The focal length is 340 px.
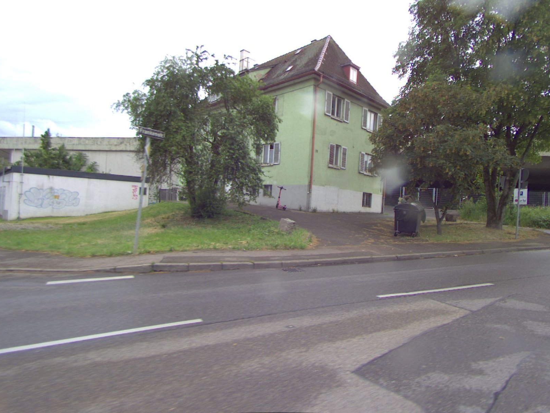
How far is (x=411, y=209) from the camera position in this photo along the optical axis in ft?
46.7

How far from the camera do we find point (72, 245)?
9514 mm

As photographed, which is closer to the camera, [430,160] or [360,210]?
[430,160]

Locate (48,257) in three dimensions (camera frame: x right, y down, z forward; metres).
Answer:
(-5.53, 1.19, 8.32)

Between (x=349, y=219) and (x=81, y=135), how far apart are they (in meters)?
45.7

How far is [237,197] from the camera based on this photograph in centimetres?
1351

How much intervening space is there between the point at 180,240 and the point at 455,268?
25.1ft

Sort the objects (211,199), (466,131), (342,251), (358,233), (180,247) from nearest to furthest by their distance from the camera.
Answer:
(180,247)
(342,251)
(466,131)
(358,233)
(211,199)

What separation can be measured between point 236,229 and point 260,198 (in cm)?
975

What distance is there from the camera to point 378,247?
1110 centimetres

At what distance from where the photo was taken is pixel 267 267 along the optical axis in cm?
843

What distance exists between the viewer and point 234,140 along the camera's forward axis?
13358 mm

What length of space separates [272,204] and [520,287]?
15459 mm

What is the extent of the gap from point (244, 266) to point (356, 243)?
4987 millimetres

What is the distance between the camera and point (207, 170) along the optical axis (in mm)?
13338

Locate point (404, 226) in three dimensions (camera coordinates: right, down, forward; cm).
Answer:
(557, 82, 1454)

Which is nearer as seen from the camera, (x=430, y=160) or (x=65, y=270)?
(x=65, y=270)

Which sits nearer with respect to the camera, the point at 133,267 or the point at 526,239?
the point at 133,267

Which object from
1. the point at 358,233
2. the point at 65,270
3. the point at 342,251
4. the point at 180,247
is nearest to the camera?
the point at 65,270

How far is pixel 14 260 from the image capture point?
802cm

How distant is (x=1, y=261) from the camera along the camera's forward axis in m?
7.90

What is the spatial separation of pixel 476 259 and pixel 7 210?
28.1m

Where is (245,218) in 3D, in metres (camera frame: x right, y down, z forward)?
(-1.31, 0.50, 14.96)
